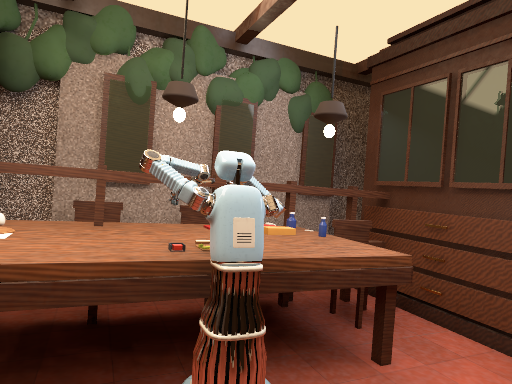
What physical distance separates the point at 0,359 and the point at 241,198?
1957 millimetres

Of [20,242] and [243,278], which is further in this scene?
[20,242]

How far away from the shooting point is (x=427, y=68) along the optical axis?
3.735 metres

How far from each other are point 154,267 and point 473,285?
9.406 ft

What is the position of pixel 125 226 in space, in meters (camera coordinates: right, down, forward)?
(-1.098, 0.290, 2.942)

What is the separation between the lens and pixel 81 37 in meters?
3.742

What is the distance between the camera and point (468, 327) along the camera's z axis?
3119 millimetres

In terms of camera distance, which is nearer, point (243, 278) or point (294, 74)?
point (243, 278)

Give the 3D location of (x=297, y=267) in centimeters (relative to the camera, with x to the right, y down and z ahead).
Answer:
(25.0, 45.5, 210.9)

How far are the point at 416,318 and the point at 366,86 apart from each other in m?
3.625

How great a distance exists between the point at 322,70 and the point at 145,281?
4266 mm

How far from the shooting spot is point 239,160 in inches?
68.33

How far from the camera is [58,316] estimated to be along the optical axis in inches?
116.29

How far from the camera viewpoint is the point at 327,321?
3282 mm

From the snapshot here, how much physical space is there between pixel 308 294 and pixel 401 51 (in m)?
3.005

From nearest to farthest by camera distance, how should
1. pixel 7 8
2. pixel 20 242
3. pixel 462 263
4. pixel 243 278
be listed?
pixel 243 278
pixel 20 242
pixel 462 263
pixel 7 8

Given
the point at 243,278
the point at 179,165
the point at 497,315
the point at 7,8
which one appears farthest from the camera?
the point at 7,8

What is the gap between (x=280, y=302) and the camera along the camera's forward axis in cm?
361.5

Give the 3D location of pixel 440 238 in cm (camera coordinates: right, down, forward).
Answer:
(180.6, 45.5, 342.4)

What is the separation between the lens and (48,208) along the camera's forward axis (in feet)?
12.659

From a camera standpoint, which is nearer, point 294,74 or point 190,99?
point 190,99

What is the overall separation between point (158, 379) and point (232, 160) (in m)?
1.443

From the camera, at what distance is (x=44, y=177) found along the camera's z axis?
150.82 inches
